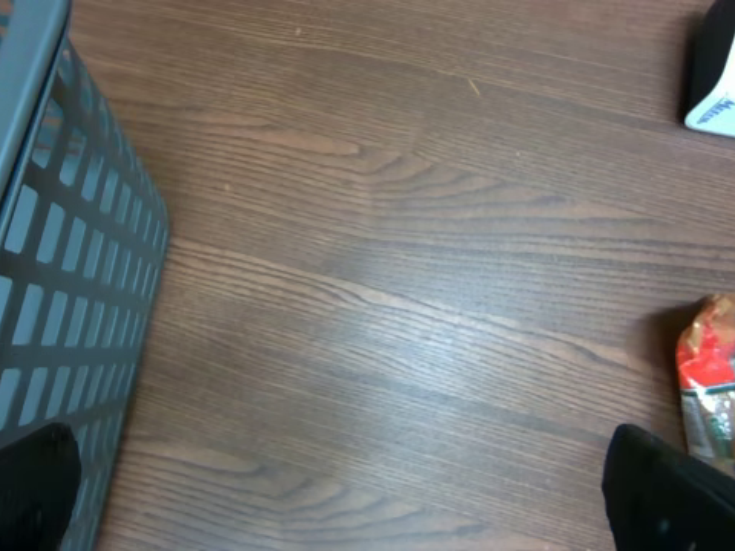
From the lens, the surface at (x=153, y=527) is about 38.1 cm away.
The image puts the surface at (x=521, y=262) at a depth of 43.8 cm.
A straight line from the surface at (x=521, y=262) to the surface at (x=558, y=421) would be 13.5 cm long.
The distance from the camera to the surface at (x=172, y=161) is 43.4 cm.
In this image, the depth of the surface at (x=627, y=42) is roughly 48.2 cm.
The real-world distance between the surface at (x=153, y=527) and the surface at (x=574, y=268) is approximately 40.8 cm.
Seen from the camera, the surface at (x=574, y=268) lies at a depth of 44.0 cm.
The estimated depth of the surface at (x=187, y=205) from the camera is 42.7 cm.
